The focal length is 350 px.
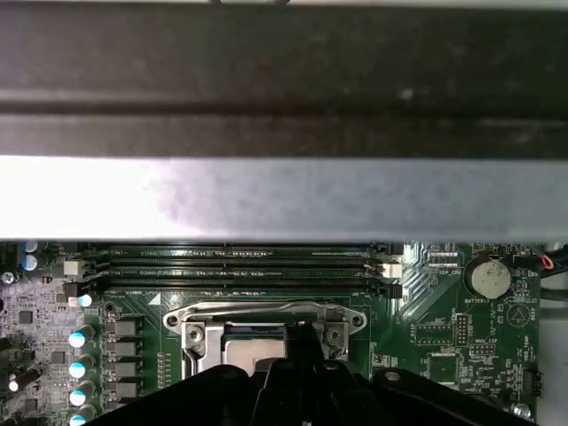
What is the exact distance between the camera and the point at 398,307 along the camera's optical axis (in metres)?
0.180

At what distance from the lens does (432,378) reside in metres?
0.181

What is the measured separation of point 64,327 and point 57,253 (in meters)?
0.038

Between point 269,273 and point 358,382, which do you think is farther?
point 269,273

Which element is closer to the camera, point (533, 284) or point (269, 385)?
point (269, 385)

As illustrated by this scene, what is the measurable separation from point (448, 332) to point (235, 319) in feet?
0.360

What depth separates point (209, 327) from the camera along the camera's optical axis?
0.564ft

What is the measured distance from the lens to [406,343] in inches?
7.10

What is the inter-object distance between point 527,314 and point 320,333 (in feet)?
0.360

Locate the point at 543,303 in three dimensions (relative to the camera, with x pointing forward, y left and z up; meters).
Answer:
(0.197, -0.148, -0.047)

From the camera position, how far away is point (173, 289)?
17.7cm

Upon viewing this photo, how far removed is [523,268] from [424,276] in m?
0.052

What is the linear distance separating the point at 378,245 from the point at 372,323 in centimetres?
4.3

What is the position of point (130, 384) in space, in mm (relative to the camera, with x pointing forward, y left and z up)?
(172, 75, -82)

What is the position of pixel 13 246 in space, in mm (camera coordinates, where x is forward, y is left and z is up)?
(173, 133, -13)

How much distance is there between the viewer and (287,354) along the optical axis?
0.138 metres

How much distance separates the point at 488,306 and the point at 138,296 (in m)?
0.180

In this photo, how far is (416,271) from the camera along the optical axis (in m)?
0.179

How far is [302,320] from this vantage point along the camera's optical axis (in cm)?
17.6

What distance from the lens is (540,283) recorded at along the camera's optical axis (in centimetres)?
18.1

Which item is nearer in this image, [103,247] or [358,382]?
[358,382]
